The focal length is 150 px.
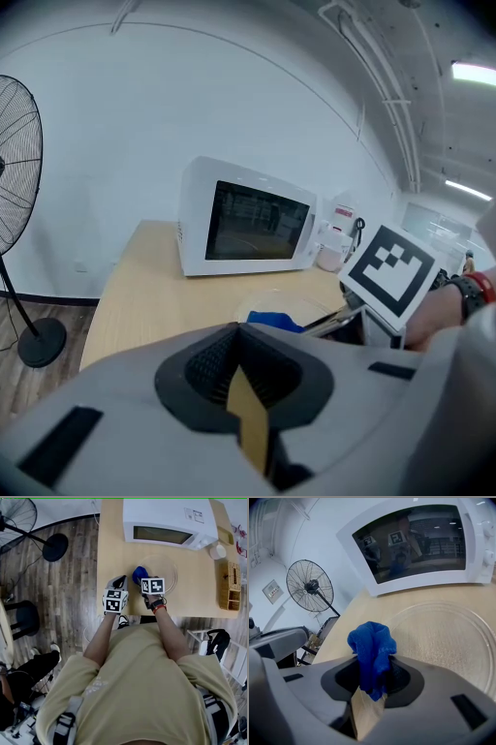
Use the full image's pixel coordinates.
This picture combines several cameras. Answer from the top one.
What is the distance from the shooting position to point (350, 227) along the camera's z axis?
167.6cm

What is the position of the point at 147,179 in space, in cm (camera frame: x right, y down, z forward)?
(-61.1, -42.4, 73.2)

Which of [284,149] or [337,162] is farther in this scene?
[337,162]

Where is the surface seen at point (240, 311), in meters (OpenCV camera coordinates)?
(-0.013, 0.121, 0.265)

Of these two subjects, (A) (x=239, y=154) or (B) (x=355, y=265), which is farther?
(A) (x=239, y=154)

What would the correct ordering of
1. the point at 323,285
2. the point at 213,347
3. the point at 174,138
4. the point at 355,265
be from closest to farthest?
the point at 213,347 → the point at 355,265 → the point at 323,285 → the point at 174,138

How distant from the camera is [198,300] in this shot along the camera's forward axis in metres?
0.264

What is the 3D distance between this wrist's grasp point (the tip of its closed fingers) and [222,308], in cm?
17.0

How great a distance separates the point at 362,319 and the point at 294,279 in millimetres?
363

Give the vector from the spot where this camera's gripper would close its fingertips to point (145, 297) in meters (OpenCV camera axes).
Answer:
(-0.189, 0.037, 0.118)

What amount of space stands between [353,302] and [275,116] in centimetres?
141.7

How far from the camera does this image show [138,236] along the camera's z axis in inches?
18.43

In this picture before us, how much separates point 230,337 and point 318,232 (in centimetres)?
42.6

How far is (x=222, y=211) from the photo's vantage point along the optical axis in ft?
0.936

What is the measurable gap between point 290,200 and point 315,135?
144.6 centimetres

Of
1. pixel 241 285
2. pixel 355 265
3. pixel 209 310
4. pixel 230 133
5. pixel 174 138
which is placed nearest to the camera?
pixel 355 265

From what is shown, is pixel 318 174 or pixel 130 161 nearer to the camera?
pixel 130 161

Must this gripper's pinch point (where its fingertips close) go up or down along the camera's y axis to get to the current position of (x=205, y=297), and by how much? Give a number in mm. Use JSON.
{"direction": "down", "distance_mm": 45}

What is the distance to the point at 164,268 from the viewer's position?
0.333 metres

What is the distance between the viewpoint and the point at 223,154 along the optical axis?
2.966 feet

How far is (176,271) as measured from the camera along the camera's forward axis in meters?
0.333

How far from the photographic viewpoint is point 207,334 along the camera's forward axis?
8.4 cm

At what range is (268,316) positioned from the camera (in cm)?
17.8

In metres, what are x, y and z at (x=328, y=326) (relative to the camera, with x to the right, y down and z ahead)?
(0.073, 0.070, 0.113)

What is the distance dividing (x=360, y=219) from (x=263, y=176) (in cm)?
267.6

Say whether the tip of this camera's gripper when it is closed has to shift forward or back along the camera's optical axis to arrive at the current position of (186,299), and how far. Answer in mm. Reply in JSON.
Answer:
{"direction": "forward", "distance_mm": 149}

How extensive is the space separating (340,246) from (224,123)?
5.579ft
